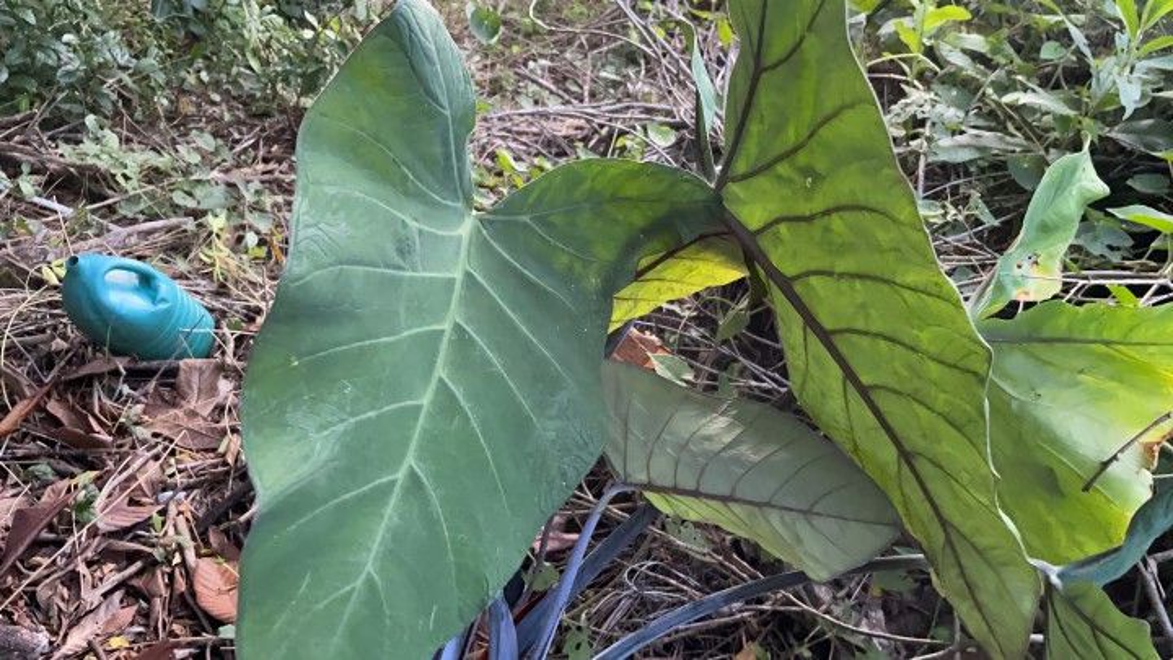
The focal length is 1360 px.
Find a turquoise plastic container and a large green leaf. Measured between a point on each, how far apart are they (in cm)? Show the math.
Turquoise plastic container: at (134, 308), depth: about 208.6 cm
Large green leaf: at (746, 473), depth: about 139.8 cm
Offset across the image: about 87.8 cm
Depth offset = 208.6 - 139.8 = 68.8 cm
Distance = sqrt(offset across the image^2 + depth offset^2) = sqrt(87.8^2 + 68.8^2) = 111.5 cm
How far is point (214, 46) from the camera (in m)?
2.907
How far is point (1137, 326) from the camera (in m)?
1.333
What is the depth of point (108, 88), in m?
2.766
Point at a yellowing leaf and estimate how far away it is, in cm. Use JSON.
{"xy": [1043, 235], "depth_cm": 145.5}
